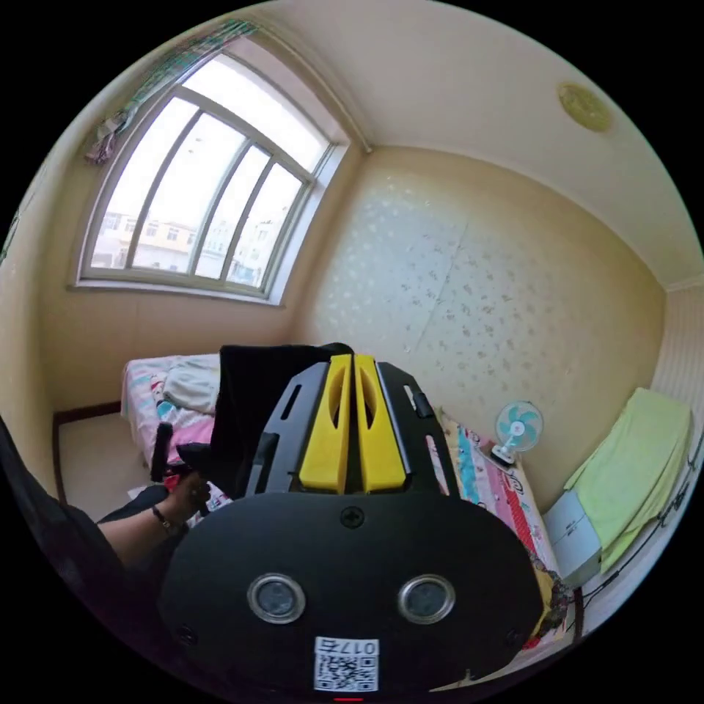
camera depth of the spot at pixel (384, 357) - 222.1 cm.
